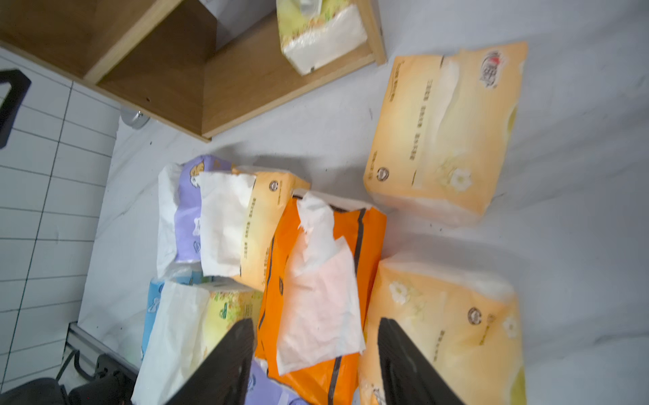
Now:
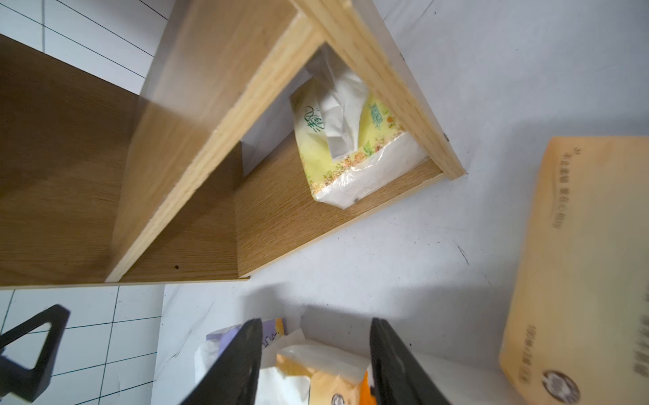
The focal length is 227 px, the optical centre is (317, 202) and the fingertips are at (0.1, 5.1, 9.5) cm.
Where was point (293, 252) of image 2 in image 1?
[254, 116]
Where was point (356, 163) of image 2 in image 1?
[317, 26]
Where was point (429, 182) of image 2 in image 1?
[363, 61]
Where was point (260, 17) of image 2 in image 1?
out of view
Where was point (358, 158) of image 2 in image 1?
[319, 22]
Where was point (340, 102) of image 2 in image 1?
out of view
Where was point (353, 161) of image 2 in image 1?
[316, 23]
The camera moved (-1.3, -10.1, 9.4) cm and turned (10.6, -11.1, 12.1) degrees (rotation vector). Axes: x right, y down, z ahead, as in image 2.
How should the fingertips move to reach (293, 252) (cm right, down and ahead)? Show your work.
Match in image 1: (254, 116)
Lens distortion: small, but non-square pixels can throw off triangulation
Depth ≈ 28.1 cm
Right of the camera ≈ -2.9 cm
Down from the camera ≈ 5.8 cm
Offset = (right, down, depth) - fingertips = (-2.9, 5.8, 28.1) - (0.1, 5.1, 9.5) = (-3.0, 0.7, 18.6) cm
Would closing now pinch that exact spot? no
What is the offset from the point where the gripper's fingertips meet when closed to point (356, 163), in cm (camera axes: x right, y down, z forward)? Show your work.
Match in image 1: (317, 26)
Lens distortion: small, but non-square pixels can throw off triangulation
Depth ≈ 16.5 cm
Right of the camera ≈ 2.9 cm
Down from the camera ≈ -2.6 cm
Offset = (right, down, depth) - fingertips = (2.9, -2.6, 16.5) - (0.1, 5.1, 9.5) = (2.8, -7.7, 7.0) cm
Would closing now pinch that exact spot? no
